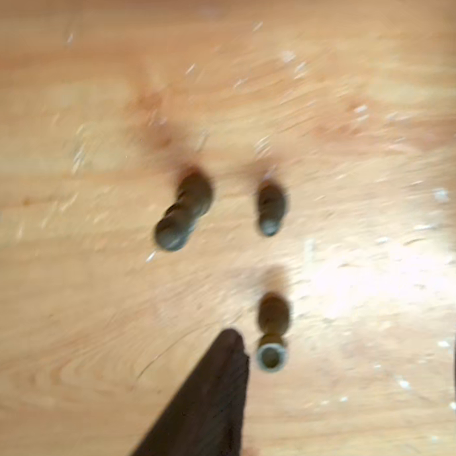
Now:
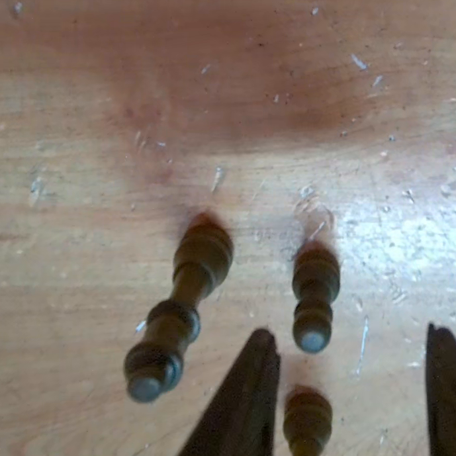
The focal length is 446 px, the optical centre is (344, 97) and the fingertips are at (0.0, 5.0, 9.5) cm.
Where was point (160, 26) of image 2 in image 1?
[161, 44]
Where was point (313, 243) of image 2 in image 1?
[268, 180]
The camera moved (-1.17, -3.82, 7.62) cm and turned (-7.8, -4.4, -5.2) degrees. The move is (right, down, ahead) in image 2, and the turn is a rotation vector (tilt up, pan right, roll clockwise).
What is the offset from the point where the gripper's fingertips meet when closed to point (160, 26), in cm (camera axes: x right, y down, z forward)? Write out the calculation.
Same point in image 1: (161, 44)
Lens distortion: small
Corrected for the turn = (161, 44) rotated by (7.8, 4.4, 5.2) degrees = (204, -32)
Parallax in y = -32 - 26 = -58 px
Pixels from centre = -32 - 97 = -129 px
Depth = (focal length * move down - pixels from centre * move ahead) / parallax = (446 * (-3.82) - (-129) * 7.62) / (-58) = (-1703.72 - (-982.98)) / (-58) = -720.74 / (-58) = 12.4 cm
Right of the camera = (x - centre x) * depth / focal length = (160 - 344) * 12.4 / 446 = -5.1 cm
Down from the camera = (y - centre y) * depth / focal length = (26 - 97) * 12.4 / 446 = -2.0 cm
From the fingertips = (right, down, depth) - fingertips = (-5.1, -2.0, 12.4) - (0.0, 5.0, 9.5) = (-5.1, -7.0, 2.9) cm
Between the fingers? no
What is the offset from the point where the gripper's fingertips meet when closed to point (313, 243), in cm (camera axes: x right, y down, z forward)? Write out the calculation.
Same point in image 1: (268, 180)
Lens distortion: small
Corrected for the turn = (268, 180) rotated by (7.8, 4.4, 5.2) degrees = (299, 112)
Parallax in y = 112 - 243 = -131 px
Pixels from centre = 112 - 97 = 15 px
Depth = (focal length * move down - pixels from centre * move ahead) / parallax = (446 * (-3.82) - 15 * 7.62) / (-131) = (-1703.72 - 114.3) / (-131) = -1818.02 / (-131) = 13.9 cm
Right of the camera: about -0.9 cm
Down from the camera: about 4.2 cm
From the fingertips = (right, down, depth) - fingertips = (-0.9, 4.2, 13.9) - (0.0, 5.0, 9.5) = (-0.9, -0.8, 4.4) cm
Between the fingers? no
